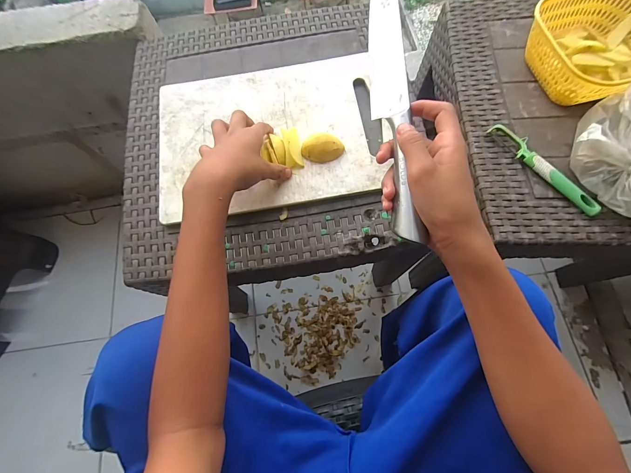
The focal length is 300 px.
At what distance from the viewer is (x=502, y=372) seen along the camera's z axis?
26.1cm

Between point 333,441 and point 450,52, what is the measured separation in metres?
0.60

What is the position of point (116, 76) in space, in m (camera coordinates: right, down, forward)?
(-0.385, -0.309, 0.578)

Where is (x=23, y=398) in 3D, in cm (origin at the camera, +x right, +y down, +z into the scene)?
(-78.9, 43.7, 79.9)

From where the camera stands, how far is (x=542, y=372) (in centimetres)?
23.9

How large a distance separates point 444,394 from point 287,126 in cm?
39.3

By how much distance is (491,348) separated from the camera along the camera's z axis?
0.27m

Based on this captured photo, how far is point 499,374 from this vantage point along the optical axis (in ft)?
0.87

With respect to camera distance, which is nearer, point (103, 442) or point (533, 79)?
point (103, 442)

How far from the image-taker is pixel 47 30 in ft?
1.69

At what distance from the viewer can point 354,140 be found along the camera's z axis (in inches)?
16.73

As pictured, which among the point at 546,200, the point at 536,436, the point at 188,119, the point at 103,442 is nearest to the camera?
the point at 536,436

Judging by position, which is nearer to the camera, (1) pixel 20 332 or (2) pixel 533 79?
(2) pixel 533 79

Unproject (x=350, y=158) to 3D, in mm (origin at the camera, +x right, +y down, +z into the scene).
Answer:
(49, -110, 416)

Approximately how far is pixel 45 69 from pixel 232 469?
73.0 cm

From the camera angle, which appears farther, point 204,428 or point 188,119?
point 188,119

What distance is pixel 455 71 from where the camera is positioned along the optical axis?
470 mm

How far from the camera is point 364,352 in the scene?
29.92 inches

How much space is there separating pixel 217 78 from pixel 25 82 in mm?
411

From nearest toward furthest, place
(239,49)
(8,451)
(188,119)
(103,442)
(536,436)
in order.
(536,436), (103,442), (188,119), (239,49), (8,451)

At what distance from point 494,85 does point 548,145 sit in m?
0.12

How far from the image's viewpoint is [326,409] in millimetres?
444

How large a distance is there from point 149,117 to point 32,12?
1.056 ft
